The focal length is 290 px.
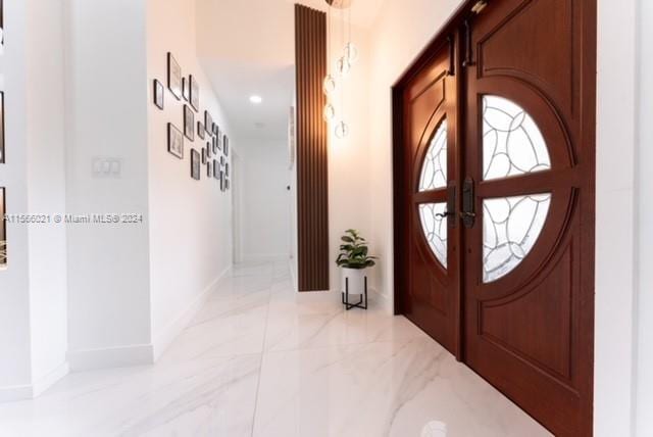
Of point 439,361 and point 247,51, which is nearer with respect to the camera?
point 439,361

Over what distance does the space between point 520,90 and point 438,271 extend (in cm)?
117

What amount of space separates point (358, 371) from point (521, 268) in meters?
0.99

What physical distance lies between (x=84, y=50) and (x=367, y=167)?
230cm

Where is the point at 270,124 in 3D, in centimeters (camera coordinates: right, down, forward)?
(-97, -165, 511)

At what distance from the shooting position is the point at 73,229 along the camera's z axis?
171cm

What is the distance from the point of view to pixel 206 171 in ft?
10.9

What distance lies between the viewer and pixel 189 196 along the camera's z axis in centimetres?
265

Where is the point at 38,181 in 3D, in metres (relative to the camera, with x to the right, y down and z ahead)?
(-1.49, -0.19, 1.51)

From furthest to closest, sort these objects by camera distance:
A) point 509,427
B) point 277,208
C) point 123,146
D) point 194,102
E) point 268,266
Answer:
1. point 277,208
2. point 268,266
3. point 194,102
4. point 123,146
5. point 509,427

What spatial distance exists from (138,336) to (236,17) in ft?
9.91

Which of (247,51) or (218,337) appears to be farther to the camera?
(247,51)

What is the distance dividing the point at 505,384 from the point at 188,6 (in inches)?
144

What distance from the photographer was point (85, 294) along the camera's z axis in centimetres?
172

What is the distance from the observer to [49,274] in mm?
1581

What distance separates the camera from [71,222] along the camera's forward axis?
1701mm

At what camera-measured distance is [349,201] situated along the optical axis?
119 inches

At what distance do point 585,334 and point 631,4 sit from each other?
102cm

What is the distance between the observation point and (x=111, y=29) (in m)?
1.72

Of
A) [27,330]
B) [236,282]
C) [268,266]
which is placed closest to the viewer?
[27,330]

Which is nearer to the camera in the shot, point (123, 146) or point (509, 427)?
point (509, 427)

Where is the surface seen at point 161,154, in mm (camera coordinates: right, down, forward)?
(-1135, -439, 2010)

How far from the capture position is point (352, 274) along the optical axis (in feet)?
8.97
